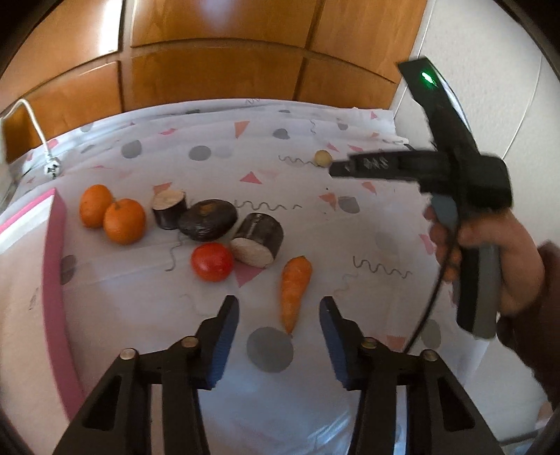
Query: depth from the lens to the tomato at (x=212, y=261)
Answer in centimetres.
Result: Approximately 14.0 cm
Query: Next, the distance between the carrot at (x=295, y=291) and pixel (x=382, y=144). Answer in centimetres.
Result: Approximately 45.9 cm
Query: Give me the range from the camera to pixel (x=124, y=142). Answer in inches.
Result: Approximately 9.7 in
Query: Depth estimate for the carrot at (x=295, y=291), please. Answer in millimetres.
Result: Approximately 145 mm
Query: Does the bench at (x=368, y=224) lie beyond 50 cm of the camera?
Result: No
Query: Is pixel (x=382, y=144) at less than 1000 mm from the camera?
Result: Yes
